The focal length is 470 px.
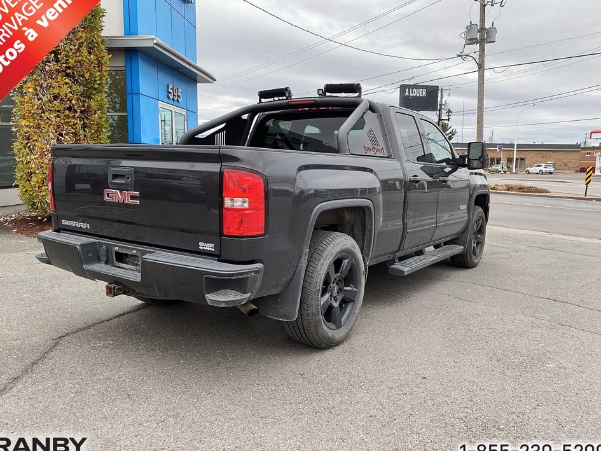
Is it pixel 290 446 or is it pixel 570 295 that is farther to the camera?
pixel 570 295

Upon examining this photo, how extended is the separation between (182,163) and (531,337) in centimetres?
313

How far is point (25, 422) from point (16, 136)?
9089 mm

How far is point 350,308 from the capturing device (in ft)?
12.3

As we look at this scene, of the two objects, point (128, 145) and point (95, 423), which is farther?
point (128, 145)

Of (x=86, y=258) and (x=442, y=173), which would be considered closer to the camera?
(x=86, y=258)

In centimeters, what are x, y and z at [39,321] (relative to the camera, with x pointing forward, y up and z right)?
(407, -84, -227)

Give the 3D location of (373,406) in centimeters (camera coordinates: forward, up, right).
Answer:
(277, -106, 42)

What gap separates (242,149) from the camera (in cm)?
274

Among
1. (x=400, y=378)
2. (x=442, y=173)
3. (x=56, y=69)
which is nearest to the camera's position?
(x=400, y=378)

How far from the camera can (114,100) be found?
1159 cm

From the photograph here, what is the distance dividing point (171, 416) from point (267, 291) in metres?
0.89

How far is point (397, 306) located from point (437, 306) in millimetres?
411

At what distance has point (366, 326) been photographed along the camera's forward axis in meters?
4.15

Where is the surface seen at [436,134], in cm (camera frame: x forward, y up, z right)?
(561, 107, 160)

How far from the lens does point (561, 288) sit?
554 cm

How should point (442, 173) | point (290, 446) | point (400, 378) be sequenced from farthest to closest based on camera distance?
point (442, 173), point (400, 378), point (290, 446)

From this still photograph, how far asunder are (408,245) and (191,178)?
2.58 metres

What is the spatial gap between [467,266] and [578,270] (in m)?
1.54

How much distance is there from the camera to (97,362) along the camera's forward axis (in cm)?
327

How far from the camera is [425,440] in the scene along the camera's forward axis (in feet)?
8.04

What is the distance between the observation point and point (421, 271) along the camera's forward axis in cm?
631

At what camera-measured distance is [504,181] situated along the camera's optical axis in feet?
131
